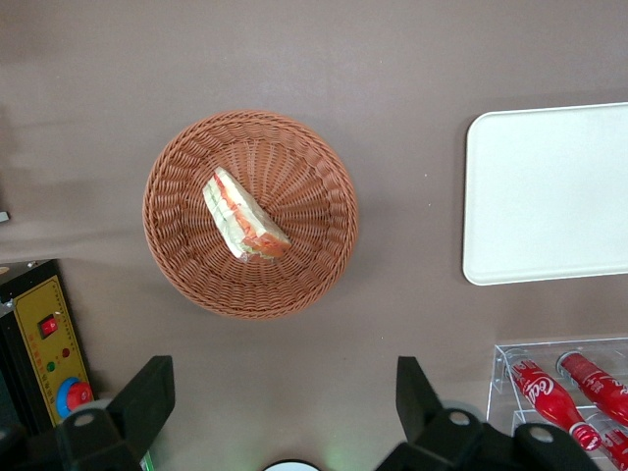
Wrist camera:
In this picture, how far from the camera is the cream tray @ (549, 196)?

Around 579 mm.

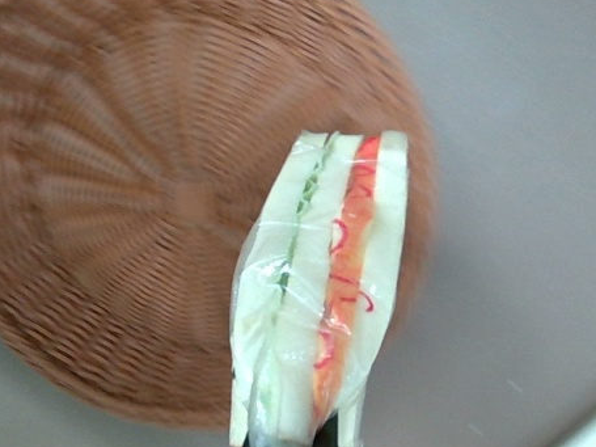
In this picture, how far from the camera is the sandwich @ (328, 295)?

Around 141 mm.

